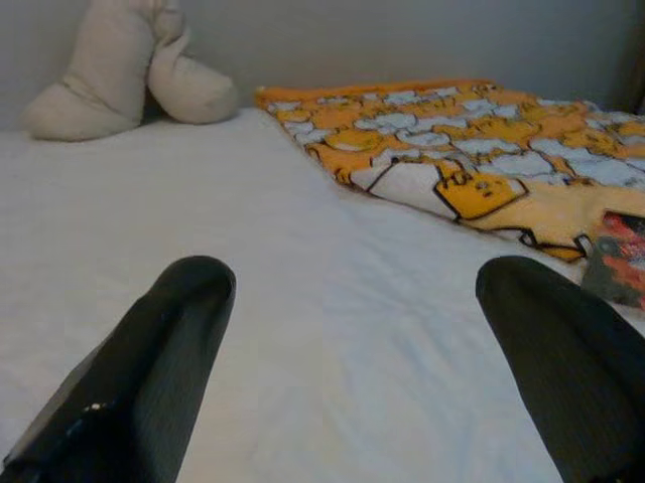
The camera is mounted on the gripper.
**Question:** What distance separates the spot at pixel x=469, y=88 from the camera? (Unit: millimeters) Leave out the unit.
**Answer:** 1208

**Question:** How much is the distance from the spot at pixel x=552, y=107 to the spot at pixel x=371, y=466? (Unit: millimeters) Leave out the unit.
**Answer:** 1022

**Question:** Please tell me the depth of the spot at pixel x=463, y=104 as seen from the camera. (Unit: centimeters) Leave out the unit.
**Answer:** 104.4

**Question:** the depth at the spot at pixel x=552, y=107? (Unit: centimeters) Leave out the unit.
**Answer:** 98.6

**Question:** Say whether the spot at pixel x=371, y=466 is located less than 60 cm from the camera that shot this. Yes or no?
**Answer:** yes

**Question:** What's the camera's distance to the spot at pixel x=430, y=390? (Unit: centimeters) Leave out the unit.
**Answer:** 29.5

